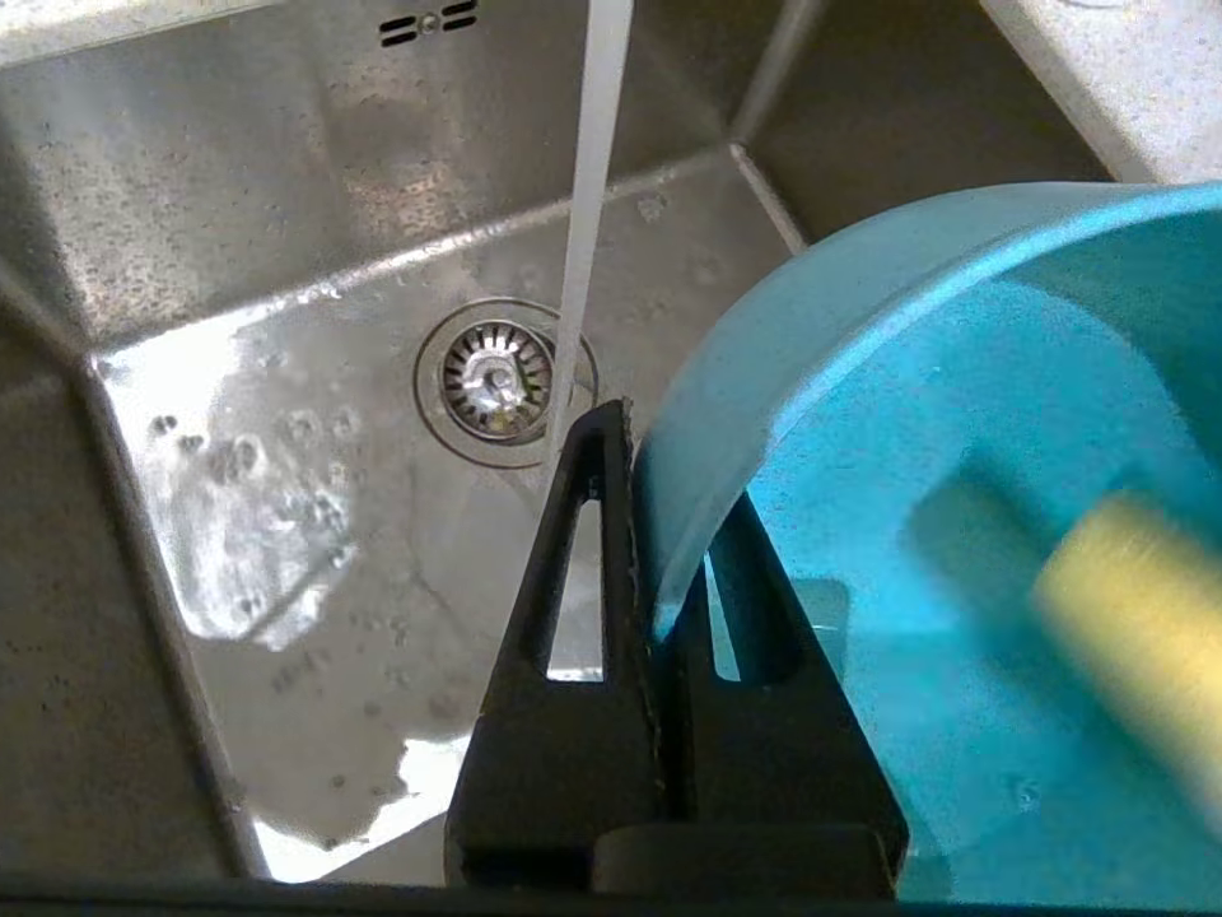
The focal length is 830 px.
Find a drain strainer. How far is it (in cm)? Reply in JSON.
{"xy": [481, 380], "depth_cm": 51.3}
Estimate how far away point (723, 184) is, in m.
0.566
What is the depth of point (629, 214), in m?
0.551
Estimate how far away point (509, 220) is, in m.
0.538
